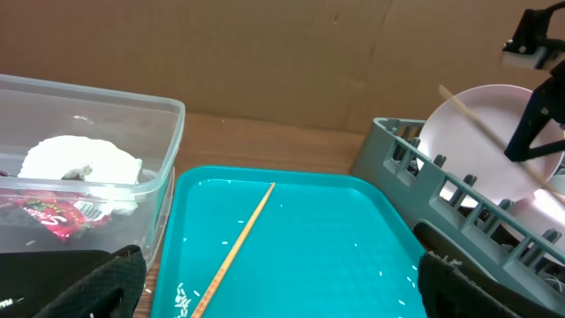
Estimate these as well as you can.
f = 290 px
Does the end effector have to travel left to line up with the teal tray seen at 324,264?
No.

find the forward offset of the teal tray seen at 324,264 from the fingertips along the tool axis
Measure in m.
0.161 m.

